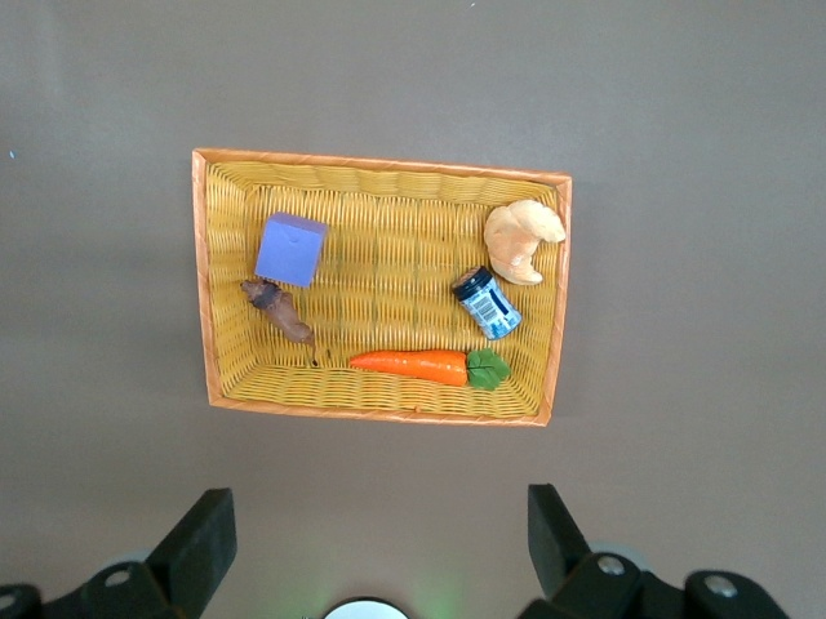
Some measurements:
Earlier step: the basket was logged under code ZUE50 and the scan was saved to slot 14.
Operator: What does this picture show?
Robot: A yellow wicker basket on a plain grey surface holds a purple-blue block, a toy animal, a carrot, a small jar with a dark lid and a croissant, with dark gripper jaws at the bottom edge.
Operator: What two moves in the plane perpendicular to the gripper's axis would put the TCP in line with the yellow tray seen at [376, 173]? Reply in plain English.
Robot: Correction is 1.1 inches left and 6.3 inches up.
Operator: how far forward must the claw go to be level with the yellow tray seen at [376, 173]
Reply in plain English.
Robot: Approximately 14.8 inches.
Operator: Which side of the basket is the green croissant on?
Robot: The croissant is on the right side of the basket, but it is pale golden-brown, not green.
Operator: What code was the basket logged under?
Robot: The basket was logged under code ZUE50.
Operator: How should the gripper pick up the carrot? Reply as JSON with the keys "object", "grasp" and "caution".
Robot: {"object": "carrot", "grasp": "close the jaws across the middle of the orange body", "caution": "avoid pulling on the green leafy top"}
